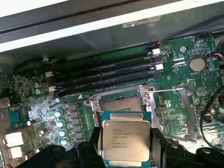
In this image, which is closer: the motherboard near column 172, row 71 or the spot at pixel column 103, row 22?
the spot at pixel column 103, row 22
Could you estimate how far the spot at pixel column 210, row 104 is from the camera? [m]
about 0.210 m
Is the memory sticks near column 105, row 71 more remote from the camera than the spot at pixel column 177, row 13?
yes
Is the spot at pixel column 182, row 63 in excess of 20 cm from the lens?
yes
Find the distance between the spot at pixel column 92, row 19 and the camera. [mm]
about 92 mm
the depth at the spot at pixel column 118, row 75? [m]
about 0.241 m
